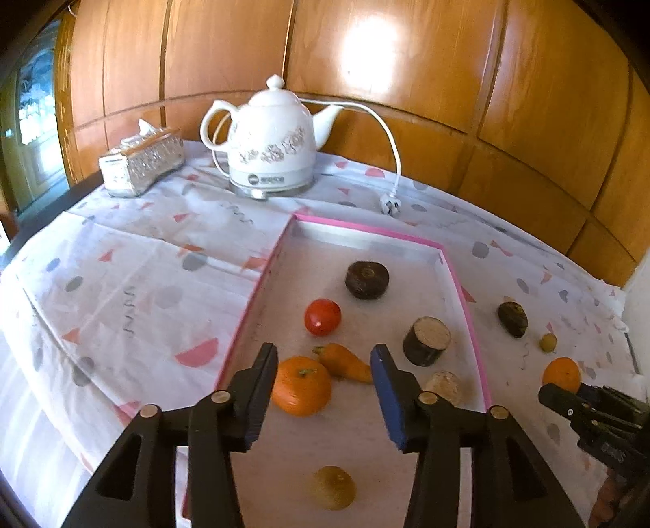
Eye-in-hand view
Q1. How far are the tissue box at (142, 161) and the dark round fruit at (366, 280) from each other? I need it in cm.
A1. about 45 cm

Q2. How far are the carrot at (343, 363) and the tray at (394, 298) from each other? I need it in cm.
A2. about 10 cm

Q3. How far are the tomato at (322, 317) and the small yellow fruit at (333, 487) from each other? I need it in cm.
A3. about 12 cm

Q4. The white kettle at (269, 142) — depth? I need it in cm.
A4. about 31 cm

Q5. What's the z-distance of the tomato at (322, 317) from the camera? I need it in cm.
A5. about 19 cm

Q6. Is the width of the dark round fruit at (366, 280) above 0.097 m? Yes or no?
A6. no

